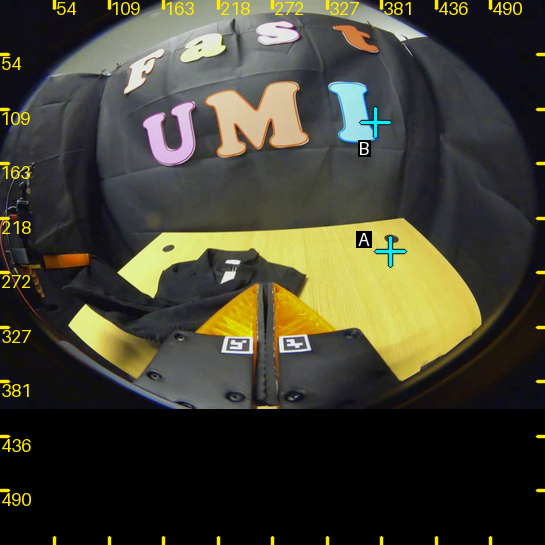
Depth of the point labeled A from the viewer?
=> Approximately 471 millimeters.
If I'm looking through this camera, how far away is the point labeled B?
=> Approximately 600 millimeters.
